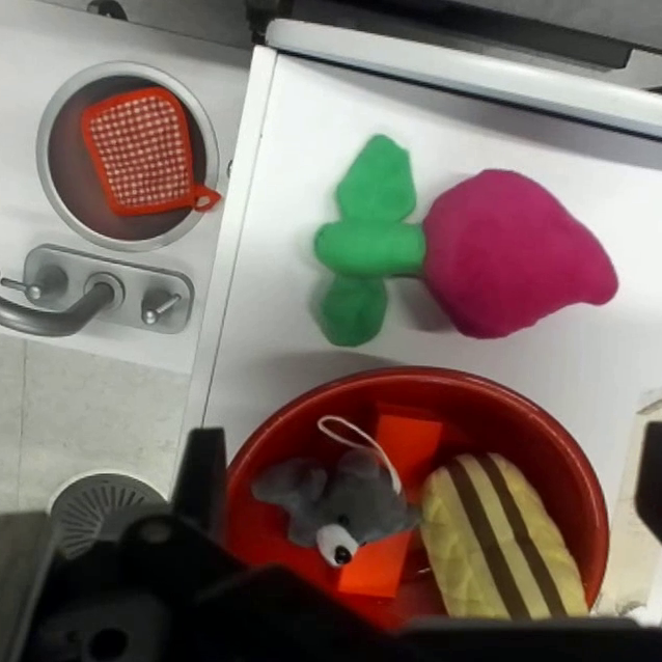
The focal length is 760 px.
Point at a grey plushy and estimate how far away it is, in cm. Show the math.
Location: (348, 509)
Edges: (302, 458), (367, 543)
Apparent size = sqrt((367 - 302)**2 + (543 - 458)**2) = 107 px
Physical size ~ 4.6 cm
Distance = focal length * physical size / apparent size = 760 * 4.6 / 107 = 32.7 cm
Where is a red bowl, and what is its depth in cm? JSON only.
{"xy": [495, 421], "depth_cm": 30.8}
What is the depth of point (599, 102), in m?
0.248
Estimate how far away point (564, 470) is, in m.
0.297
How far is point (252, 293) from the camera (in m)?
0.325
